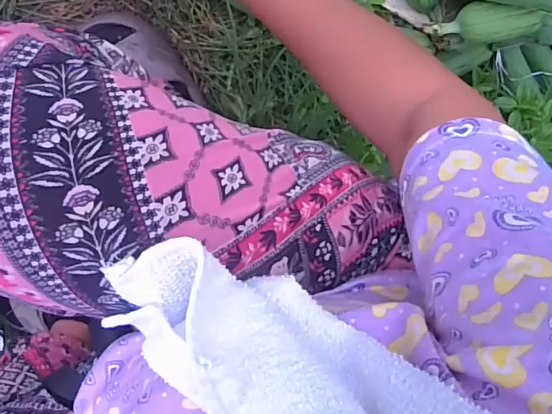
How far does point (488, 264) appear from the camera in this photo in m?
0.194

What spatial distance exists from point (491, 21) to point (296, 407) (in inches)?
20.65

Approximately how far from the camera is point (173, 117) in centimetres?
25.3

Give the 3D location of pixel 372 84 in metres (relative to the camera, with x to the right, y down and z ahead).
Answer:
(0.068, -0.083, 0.334)

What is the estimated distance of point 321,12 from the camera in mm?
360

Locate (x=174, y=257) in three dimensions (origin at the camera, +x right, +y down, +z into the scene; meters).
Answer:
(-0.047, 0.024, 0.228)

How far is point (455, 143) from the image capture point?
26.9 cm

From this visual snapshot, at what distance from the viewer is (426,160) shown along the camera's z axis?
275mm

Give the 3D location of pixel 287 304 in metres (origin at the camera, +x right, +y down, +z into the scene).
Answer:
(0.005, 0.043, 0.213)

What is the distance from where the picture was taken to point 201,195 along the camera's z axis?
24.8cm

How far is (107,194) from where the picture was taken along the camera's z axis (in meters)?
0.212

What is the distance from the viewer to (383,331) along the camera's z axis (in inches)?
8.38

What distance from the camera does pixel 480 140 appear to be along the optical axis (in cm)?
26.3
